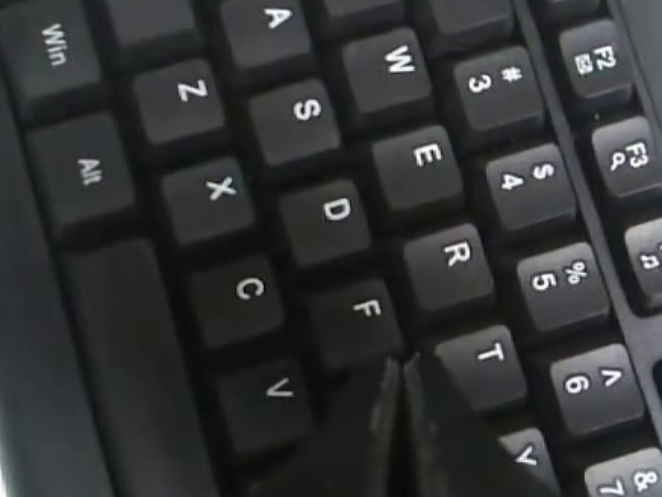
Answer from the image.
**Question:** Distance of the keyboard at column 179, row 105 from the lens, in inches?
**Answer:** Approximately 5 in.

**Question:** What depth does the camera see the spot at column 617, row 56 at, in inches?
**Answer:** Close to 5 in.

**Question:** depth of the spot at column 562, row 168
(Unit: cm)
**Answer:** Around 13 cm.

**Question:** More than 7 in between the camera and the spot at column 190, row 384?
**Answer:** No

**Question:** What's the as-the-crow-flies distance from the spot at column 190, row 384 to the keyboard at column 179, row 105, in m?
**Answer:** It's about 0.05 m.

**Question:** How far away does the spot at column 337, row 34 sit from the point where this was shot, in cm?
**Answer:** The camera is 14 cm from the spot at column 337, row 34.

